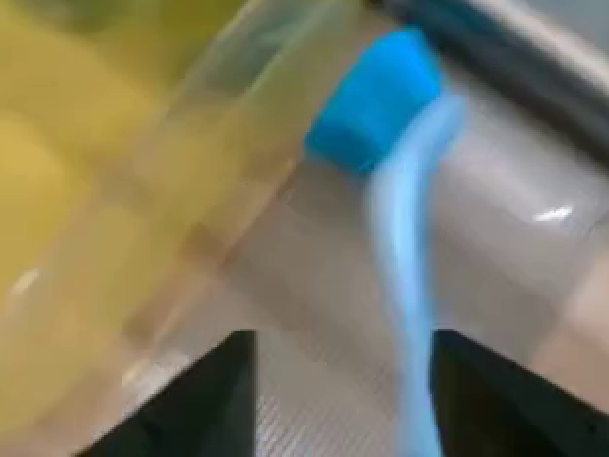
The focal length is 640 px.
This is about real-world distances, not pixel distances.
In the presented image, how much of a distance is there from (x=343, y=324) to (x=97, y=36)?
168mm

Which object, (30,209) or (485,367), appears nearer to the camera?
(485,367)

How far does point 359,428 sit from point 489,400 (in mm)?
178

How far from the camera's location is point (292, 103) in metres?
0.261

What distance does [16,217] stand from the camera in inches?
10.51

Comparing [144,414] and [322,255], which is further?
[322,255]

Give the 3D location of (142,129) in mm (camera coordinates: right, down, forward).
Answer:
(-70, -43, 277)

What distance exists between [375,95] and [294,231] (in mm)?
69

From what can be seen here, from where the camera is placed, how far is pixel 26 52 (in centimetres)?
28.4

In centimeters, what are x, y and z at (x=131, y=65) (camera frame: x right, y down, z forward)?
(-7.7, -7.2, 28.4)

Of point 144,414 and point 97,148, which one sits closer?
point 144,414

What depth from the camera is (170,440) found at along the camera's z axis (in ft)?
0.219

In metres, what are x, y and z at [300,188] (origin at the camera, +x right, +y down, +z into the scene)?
(-0.002, -0.017, 0.271)

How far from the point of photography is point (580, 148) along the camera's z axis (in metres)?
0.277

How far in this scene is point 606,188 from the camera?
276mm

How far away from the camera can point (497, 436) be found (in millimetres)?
79

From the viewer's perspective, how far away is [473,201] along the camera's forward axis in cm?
27.2

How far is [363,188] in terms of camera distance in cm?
27.2

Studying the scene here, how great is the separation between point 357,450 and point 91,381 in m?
0.109

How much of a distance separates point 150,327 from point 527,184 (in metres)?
0.169

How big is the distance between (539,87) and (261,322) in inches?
6.05
